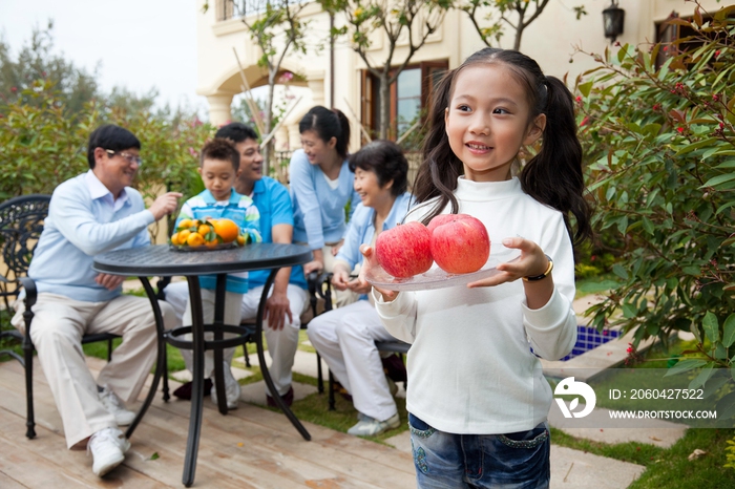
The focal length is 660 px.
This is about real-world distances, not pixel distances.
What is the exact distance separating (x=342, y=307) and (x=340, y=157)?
107cm

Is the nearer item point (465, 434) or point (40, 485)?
point (465, 434)

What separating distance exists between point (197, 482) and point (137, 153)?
1.68 metres

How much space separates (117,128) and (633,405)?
2966mm

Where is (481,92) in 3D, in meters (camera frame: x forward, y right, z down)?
(1.36, 0.24, -0.31)

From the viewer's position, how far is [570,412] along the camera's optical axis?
241 centimetres

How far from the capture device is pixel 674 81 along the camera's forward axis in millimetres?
2242

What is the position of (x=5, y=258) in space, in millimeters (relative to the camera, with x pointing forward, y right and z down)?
(3670, -2022, 79)

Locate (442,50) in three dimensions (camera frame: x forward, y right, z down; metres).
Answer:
(9.44, 1.08, -2.79)

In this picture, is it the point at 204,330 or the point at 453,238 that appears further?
the point at 204,330

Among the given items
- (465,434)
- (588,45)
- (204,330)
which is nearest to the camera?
(465,434)

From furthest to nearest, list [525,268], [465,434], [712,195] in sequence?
[712,195] > [465,434] > [525,268]

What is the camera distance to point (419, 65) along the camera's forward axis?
9.70 m

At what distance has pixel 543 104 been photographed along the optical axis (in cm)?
149

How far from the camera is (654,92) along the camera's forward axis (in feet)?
7.66

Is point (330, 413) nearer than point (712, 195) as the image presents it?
No

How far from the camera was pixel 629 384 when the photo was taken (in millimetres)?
3582

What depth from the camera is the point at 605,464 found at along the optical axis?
2.60 meters

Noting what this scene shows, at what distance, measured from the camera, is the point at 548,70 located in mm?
8594

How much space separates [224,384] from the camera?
3.24 meters

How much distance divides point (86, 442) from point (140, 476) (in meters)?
0.34

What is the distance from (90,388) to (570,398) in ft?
7.79

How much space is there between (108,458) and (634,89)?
96.1 inches
